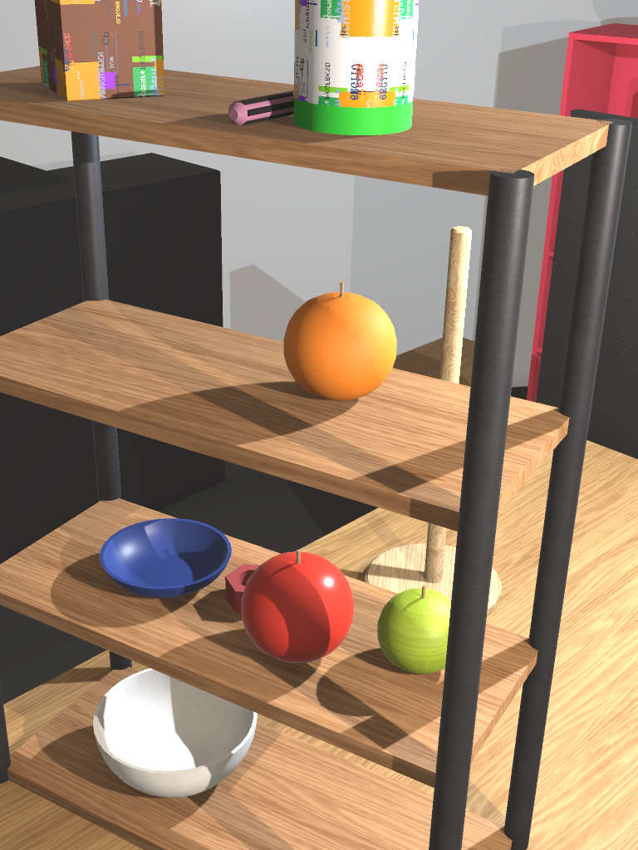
point column 164, row 699 behind point column 332, row 315 (depth): 29.3 centimeters
point column 449, row 589 vs the bowl at pixel column 170, row 735 depth delta: 22.8 centimeters
camera-to-point column 439, row 612 distance: 76.9 centimeters
distance from camera to point column 475, row 615: 63.0 centimeters
range to point column 343, row 769: 97.3 centimeters
point column 573, row 256 distance from lens: 152.9 centimeters
measured distance point column 332, row 315 to the bowl at pixel column 170, row 735: 47.5 centimeters
